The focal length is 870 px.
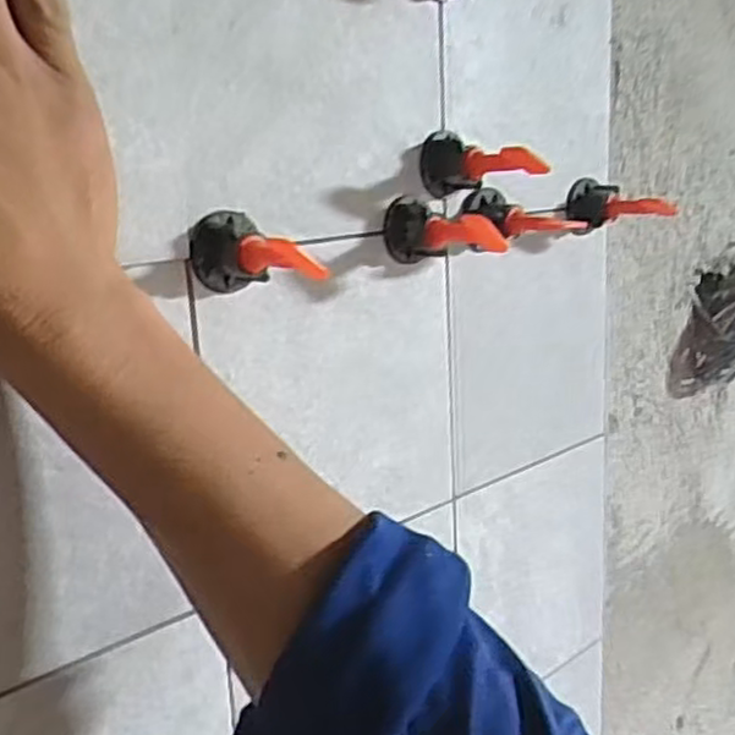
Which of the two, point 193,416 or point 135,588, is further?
point 135,588

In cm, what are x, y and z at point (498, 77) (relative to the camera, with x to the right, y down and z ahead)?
(6.9, -15.3, 45.9)

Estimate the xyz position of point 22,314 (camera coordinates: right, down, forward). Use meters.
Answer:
(-0.101, -0.015, 0.256)

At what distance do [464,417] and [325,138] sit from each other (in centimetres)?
17.3

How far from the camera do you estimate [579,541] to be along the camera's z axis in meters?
0.578

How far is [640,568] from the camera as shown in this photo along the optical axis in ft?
2.219

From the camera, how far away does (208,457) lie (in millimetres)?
268

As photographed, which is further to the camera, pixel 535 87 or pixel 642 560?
pixel 642 560

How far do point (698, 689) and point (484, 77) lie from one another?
0.616 meters

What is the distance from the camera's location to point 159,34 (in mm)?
323

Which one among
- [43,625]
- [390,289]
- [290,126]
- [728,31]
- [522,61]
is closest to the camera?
[43,625]

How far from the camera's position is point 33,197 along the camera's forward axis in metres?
0.265

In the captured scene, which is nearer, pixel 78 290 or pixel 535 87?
pixel 78 290

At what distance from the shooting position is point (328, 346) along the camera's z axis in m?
0.403

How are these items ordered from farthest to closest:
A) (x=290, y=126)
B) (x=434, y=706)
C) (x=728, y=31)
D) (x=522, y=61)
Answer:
(x=728, y=31) > (x=522, y=61) > (x=290, y=126) > (x=434, y=706)

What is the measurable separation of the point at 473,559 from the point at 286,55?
29.9 cm

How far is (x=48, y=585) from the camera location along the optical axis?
32.8cm

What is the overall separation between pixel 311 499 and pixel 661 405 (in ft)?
1.473

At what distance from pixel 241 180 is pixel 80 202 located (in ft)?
0.304

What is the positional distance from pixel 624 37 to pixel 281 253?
345 millimetres

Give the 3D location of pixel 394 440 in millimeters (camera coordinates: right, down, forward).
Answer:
(14, 37, 444)

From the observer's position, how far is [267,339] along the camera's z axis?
377 millimetres

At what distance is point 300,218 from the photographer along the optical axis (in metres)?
0.381
